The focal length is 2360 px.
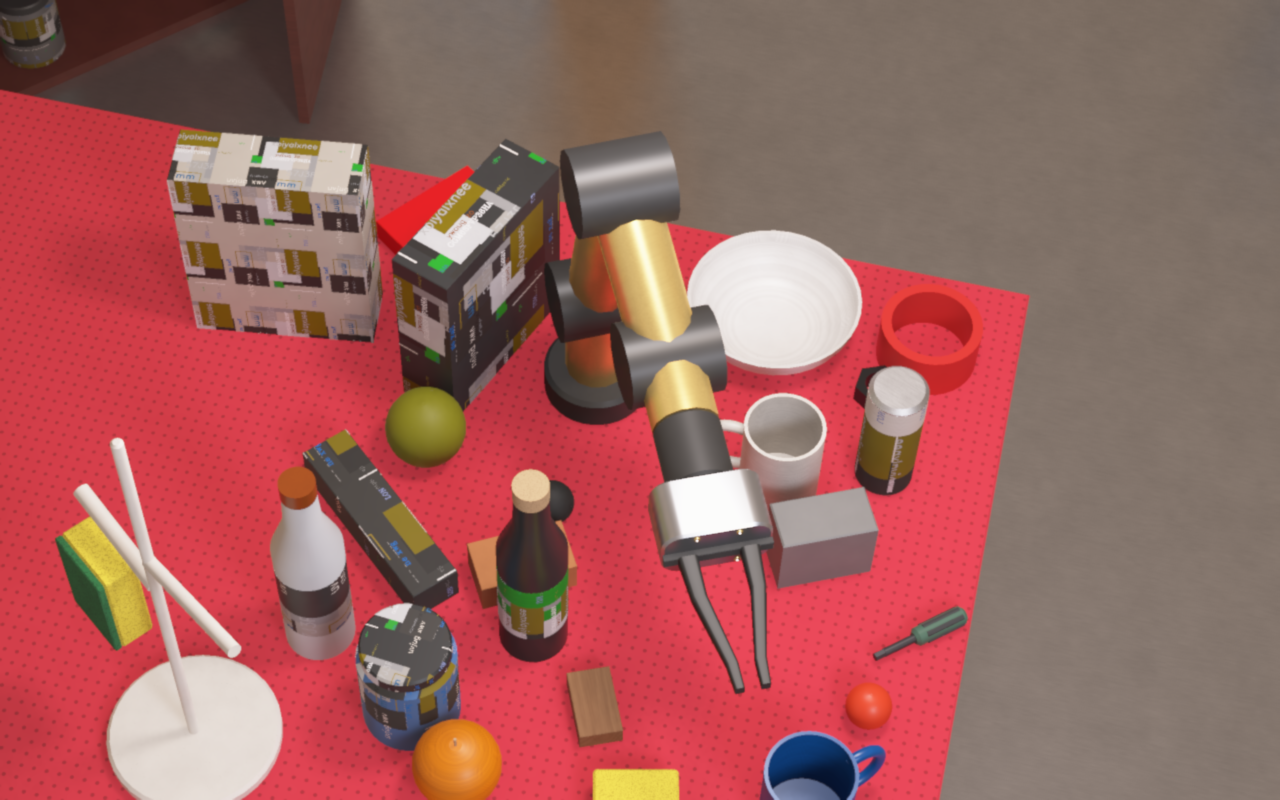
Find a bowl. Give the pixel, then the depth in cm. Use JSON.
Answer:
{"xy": [777, 300], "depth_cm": 226.8}

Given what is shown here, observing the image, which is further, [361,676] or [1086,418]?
[1086,418]

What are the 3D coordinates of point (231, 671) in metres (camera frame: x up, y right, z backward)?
(-0.230, -0.347, -2.007)

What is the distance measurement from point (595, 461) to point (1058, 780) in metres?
0.812

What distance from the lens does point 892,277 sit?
2294 millimetres

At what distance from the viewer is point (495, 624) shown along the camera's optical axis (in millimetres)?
2057

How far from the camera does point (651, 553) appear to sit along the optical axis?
2103 mm

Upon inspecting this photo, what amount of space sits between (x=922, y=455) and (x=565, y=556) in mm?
407

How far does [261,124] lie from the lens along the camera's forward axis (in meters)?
3.208

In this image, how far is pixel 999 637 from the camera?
9.095 feet

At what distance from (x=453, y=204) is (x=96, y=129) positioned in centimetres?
49.7

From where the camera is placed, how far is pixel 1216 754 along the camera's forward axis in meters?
2.690

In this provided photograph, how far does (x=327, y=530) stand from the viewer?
1912mm

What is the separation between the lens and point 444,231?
205.8 centimetres

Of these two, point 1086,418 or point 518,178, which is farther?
point 1086,418

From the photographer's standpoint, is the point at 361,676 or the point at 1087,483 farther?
the point at 1087,483

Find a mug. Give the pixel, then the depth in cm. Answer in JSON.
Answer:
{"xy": [782, 438], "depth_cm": 214.6}

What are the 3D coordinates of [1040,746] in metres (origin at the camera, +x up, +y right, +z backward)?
(-0.394, 0.456, -2.690)

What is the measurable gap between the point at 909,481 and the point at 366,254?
53.3 centimetres
